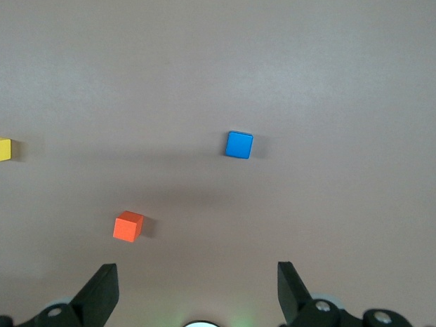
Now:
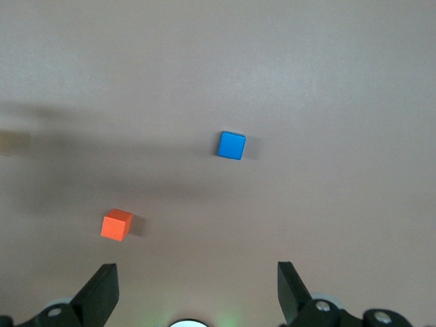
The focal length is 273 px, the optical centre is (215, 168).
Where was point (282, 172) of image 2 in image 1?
[291, 171]
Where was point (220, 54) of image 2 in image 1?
[225, 55]
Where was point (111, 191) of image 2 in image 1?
[123, 193]
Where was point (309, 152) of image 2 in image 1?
[319, 150]
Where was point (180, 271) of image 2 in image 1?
[191, 272]
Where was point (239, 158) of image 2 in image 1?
[246, 157]
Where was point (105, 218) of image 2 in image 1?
[117, 220]
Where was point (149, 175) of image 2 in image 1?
[158, 177]
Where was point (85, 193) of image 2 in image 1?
[97, 196]
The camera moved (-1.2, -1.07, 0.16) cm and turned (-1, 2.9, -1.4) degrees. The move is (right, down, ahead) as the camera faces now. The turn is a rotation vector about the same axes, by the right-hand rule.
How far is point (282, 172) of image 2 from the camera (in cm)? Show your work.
Same point in image 1: (291, 171)
Lens distortion: small
Without the rotation = (291, 171) rotated by (1, -2.9, 1.4) degrees = (276, 168)
Disparity in x = 276 - 282 = -6 px, too small to triangulate
Estimated depth: about 61.2 cm
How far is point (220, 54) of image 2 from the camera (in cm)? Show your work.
Same point in image 1: (225, 55)
Lens distortion: small
Without the rotation = (225, 55) rotated by (1, -2.9, 1.4) degrees = (214, 50)
Disparity in x = 214 - 220 = -6 px, too small to triangulate
Estimated depth: about 56.5 cm
